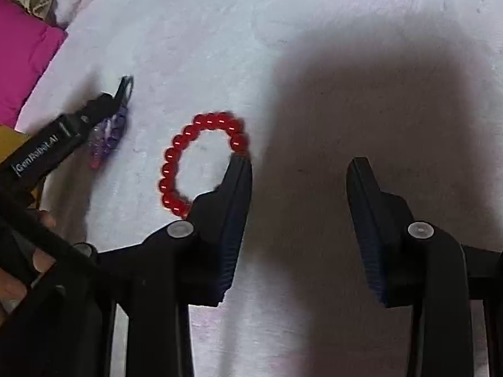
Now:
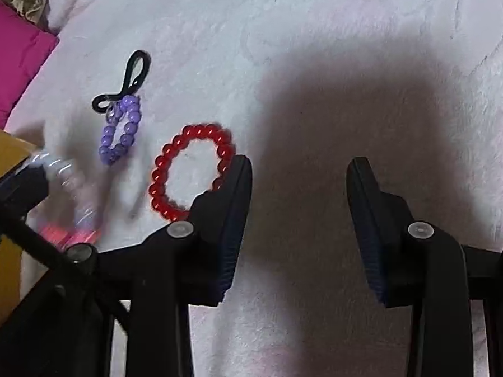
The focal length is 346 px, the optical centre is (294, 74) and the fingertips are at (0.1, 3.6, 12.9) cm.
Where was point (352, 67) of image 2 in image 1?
[373, 45]
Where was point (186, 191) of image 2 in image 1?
[198, 185]
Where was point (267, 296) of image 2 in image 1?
[274, 294]
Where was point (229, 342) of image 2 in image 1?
[237, 339]
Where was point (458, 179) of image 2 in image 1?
[493, 165]
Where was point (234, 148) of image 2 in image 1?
[248, 137]
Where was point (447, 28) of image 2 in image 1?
[473, 2]
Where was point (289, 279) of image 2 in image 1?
[294, 277]
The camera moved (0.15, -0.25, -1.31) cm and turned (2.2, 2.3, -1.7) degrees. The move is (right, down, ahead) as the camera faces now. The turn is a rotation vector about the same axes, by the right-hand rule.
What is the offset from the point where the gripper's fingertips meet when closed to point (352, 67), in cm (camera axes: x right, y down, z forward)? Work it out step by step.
Same point in image 1: (373, 45)
Lens distortion: small
With the camera's turn undone = (373, 45) rotated by (-2.2, -2.3, 1.7) degrees = (359, 61)
Shift in x = 359 - 352 = 7 px, too small to triangulate
Estimated depth ≈ 17.2 cm
Right of the camera = (x - centre x) × depth / focal length = (352 - 294) × 17.2 / 346 = 2.9 cm
Down from the camera = (y - centre y) × depth / focal length = (67 - 74) × 17.2 / 346 = -0.3 cm
Offset = (right, down, depth) - fingertips = (2.9, -0.3, 17.2) - (0.1, 3.6, 12.9) = (2.8, -3.9, 4.3) cm
Is that point where the fingertips would close? no
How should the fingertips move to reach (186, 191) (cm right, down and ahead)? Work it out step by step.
Same point in image 1: (198, 185)
Lens distortion: too large to triangulate
Estimated depth ≈ 18.1 cm
Right of the camera ≈ -6.1 cm
Down from the camera ≈ 6.6 cm
Offset = (right, down, depth) - fingertips = (-6.1, 6.6, 18.1) - (0.1, 3.6, 12.9) = (-6.2, 3.0, 5.2) cm
Is that point where the fingertips would close? no
